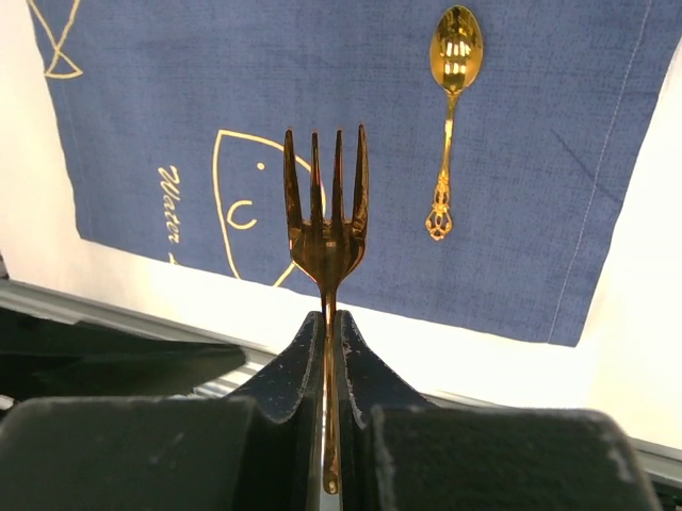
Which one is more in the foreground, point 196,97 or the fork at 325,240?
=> fork at 325,240
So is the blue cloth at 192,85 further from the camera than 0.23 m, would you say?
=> Yes
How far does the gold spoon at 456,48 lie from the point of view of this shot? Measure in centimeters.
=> 26.6
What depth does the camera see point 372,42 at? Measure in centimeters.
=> 30.0
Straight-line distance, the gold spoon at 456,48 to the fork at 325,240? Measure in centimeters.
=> 20.8
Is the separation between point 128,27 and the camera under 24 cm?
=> No
